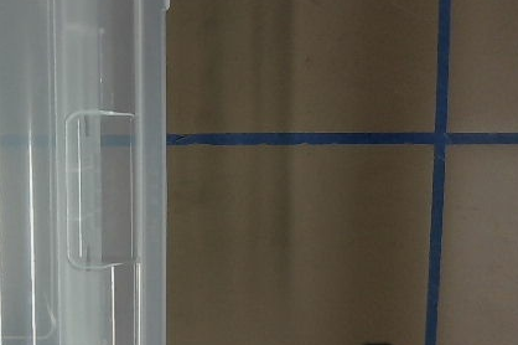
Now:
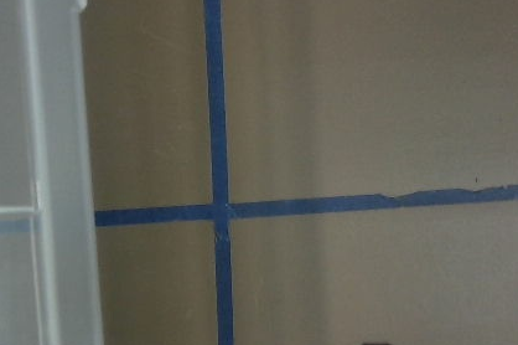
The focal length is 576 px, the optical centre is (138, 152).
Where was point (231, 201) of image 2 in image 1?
[448, 131]
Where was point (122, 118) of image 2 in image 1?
[373, 66]
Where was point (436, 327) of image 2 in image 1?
out of view
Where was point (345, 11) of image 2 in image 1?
out of view
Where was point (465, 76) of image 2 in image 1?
out of view
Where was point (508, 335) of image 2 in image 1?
out of view
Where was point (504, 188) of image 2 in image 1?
out of view
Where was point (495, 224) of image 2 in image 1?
out of view
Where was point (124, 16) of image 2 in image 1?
out of view
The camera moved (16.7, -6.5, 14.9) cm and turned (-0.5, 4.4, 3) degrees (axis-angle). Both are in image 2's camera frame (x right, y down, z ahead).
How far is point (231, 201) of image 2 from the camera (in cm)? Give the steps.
In image 1: (448, 131)
Lens distortion: small
Corrected for the turn = (448, 131) rotated by (0.5, -4.4, -3) degrees = (392, 112)
Parallax in x = 392 - 231 = 161 px
Pixels from centre = 392 - 138 = 254 px
Depth = (focal length · move right - pixels from centre · move ahead) / parallax = (576 · 16.7 - 254 · 14.9) / 161 = (9619.2 - 3784.6) / 161 = 5834.6 / 161 = 36.2 cm
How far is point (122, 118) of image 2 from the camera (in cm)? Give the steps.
In image 1: (373, 66)
Lens distortion: small
Corrected for the turn = (373, 66) rotated by (0.5, -4.4, -3) degrees = (318, 53)
Parallax in x = 318 - 122 = 196 px
Pixels from centre = 318 - 138 = 180 px
Depth = (focal length · move right - pixels from centre · move ahead) / parallax = (576 · 16.7 - 180 · 14.9) / 196 = (9619.2 - 2682) / 196 = 6937.2 / 196 = 35.4 cm
